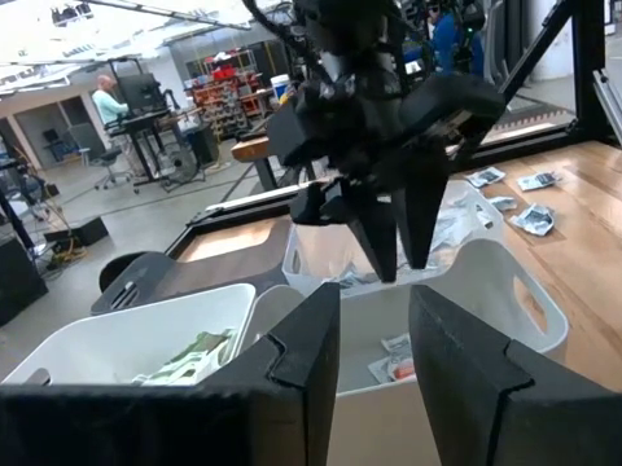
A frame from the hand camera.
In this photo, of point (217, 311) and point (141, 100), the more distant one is point (141, 100).
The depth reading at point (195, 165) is 4.7 m.
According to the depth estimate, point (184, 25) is 4.6 m from the camera.
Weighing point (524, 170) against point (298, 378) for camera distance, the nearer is point (298, 378).
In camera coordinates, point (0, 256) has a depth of 3.3 m.
